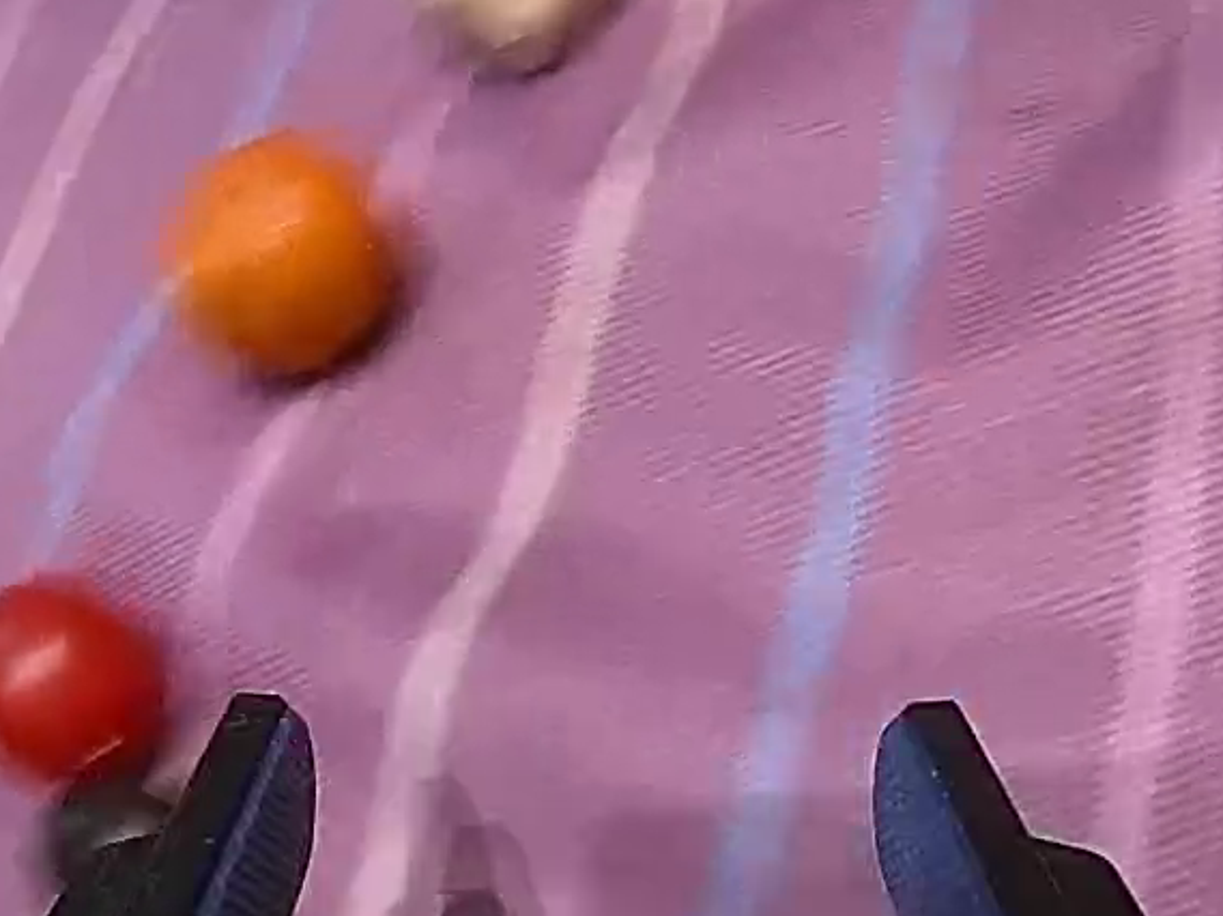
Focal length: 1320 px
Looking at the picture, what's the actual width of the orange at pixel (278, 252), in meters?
Approx. 0.036 m
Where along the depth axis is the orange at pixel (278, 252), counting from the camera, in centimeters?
Approx. 18.6 cm
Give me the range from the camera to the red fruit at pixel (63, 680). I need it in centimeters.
Approx. 16.8 cm
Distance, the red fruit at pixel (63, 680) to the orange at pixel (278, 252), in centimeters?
Approx. 6.8 cm
